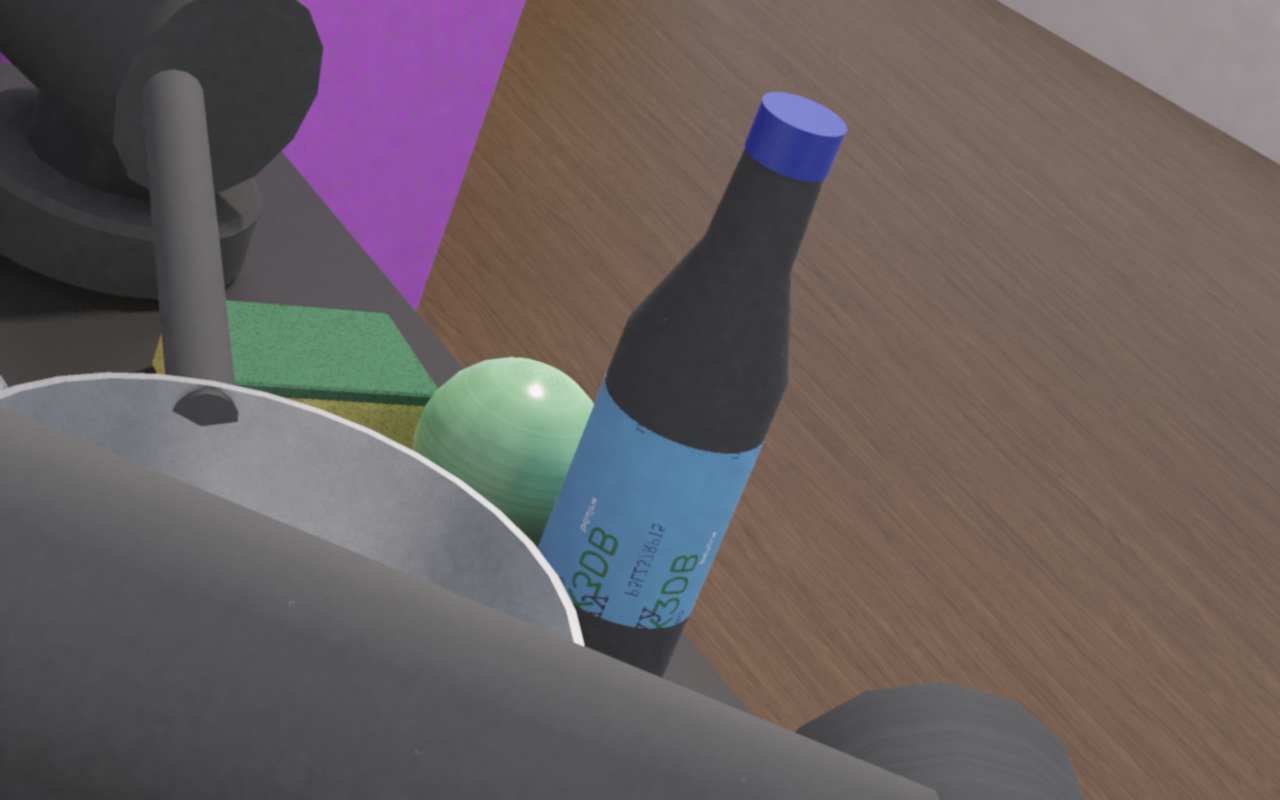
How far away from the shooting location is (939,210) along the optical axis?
3.521 meters

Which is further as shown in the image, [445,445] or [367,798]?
[445,445]

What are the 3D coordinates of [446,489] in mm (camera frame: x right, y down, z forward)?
(-61, 28, 894)

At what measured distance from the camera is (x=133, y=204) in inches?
45.70

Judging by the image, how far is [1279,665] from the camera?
277.7 cm

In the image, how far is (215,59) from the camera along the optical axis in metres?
1.126

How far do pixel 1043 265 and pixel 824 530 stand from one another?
0.898m

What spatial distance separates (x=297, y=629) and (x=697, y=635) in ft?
6.466

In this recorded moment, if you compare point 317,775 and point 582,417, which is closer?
point 317,775

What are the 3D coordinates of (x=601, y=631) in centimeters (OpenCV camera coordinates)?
(-1.4, 8.2, 100.2)

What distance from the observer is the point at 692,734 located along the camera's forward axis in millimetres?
544

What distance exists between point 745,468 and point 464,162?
172.8 cm

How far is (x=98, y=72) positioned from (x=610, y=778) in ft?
2.140

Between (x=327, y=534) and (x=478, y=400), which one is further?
(x=478, y=400)

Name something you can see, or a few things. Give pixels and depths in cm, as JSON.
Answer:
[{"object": "bottle", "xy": [690, 400], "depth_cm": 95.9}]

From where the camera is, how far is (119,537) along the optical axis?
1.545ft

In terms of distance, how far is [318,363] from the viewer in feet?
3.621

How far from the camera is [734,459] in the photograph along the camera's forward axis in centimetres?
97.6
